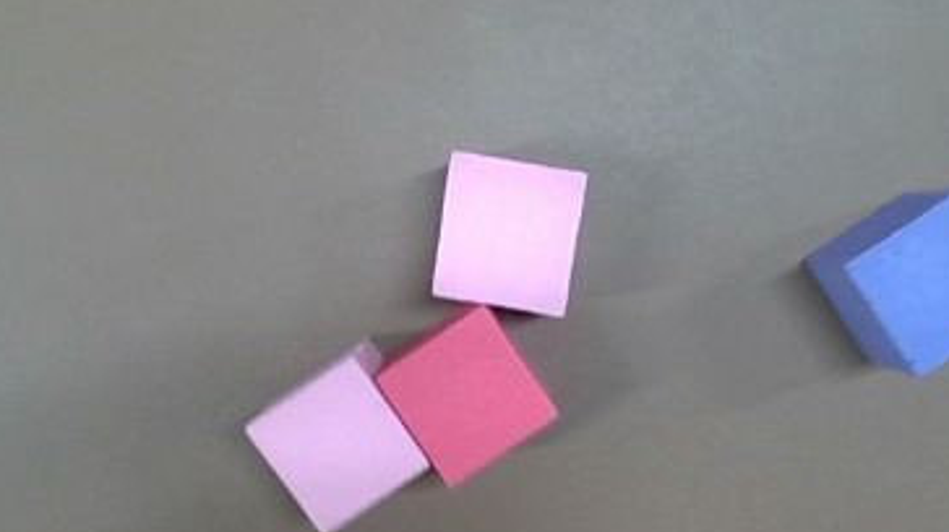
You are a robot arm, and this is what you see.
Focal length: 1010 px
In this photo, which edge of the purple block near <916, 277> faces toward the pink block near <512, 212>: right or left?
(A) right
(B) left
B
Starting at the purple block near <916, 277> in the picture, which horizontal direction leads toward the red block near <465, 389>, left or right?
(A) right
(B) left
B
